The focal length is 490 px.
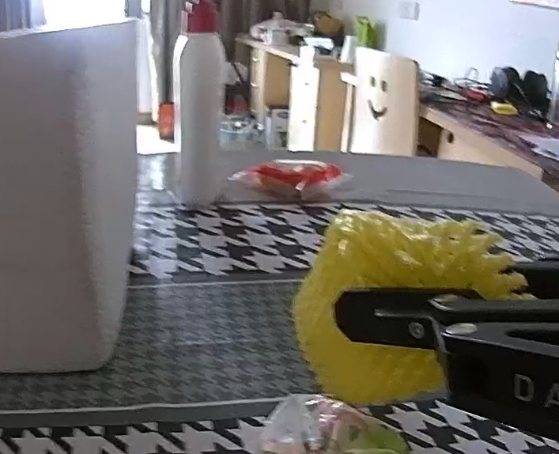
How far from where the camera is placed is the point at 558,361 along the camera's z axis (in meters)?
0.073

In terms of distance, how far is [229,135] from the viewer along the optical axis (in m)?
2.575

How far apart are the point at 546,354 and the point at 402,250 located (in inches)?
2.40

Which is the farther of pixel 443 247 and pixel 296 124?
pixel 296 124

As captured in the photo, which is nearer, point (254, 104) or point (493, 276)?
point (493, 276)

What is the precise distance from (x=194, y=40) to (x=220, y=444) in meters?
0.293

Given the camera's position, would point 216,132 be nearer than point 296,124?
Yes

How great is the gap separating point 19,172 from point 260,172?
10.86 inches

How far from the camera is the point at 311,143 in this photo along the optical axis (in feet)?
6.285

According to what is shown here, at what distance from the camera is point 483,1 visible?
5.201 feet

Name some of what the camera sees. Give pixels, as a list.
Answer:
- yellow foam net sleeve (378, 269)

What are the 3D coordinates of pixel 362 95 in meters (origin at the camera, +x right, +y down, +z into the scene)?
(0.228, -0.368, 1.300)

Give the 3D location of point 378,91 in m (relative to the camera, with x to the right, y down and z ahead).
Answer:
(0.252, -0.354, 1.203)

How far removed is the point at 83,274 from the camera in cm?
18.7

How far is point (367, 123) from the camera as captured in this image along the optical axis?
130.1cm

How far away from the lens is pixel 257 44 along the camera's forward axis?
8.956 feet

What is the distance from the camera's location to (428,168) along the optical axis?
57.0 centimetres

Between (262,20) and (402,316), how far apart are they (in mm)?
3783
